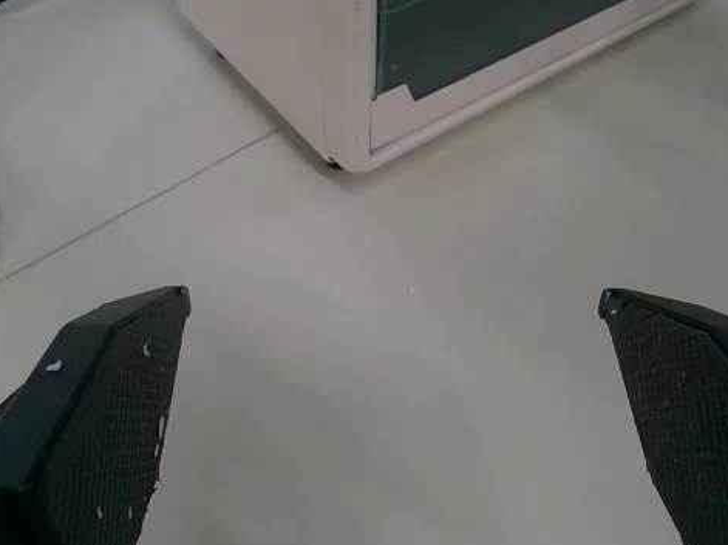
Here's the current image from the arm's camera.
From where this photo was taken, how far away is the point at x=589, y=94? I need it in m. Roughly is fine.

It's 0.35 m away.

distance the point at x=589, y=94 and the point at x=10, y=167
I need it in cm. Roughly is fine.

Roughly 32 cm in a straight line.

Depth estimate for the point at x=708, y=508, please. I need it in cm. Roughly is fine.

I'd say 8 cm.

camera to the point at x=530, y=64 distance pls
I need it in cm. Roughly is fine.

Close to 31 cm.

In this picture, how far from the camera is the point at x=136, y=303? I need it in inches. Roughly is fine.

3 in, roughly.

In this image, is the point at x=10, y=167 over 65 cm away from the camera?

no

